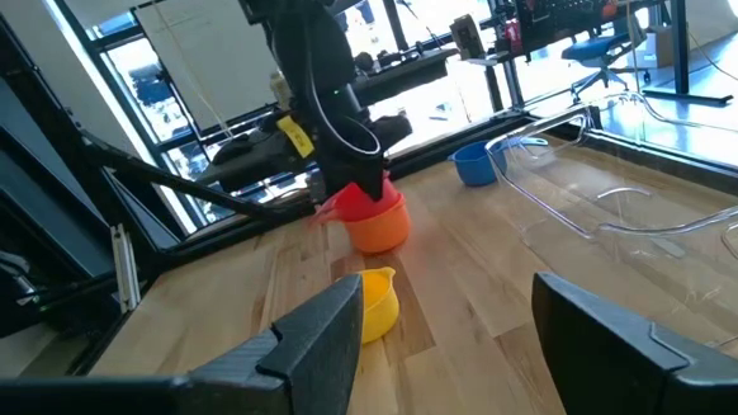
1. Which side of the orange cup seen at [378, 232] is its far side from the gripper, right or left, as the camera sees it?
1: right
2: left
2
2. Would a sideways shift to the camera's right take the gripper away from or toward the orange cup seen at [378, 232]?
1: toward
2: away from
2
